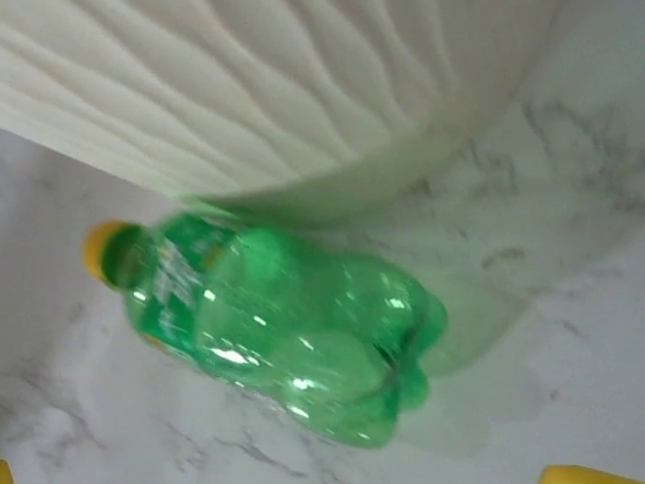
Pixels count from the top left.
In terms of depth, which comes first from the camera: the green bottle @ (272, 323) or the surface at (64, 454)?
the green bottle @ (272, 323)
In terms of depth, which comes first from the camera: the bin wall @ (244, 54) or the surface at (592, 18)?
the bin wall @ (244, 54)
In terms of depth, which comes first from the camera: the surface at (462, 163) or the surface at (38, 241)?
the surface at (462, 163)
In terms of depth, which comes first from the camera: the surface at (301, 467) or the surface at (267, 151)?
the surface at (267, 151)
What's the camera depth reading for the surface at (248, 78)?
0.142 metres
Could you work out the distance between the green bottle @ (272, 323) and the surface at (301, 467)?
0.076 metres
Find the real distance, not the image one, between the surface at (38, 241) and the bin wall @ (244, 54).
0.262 metres
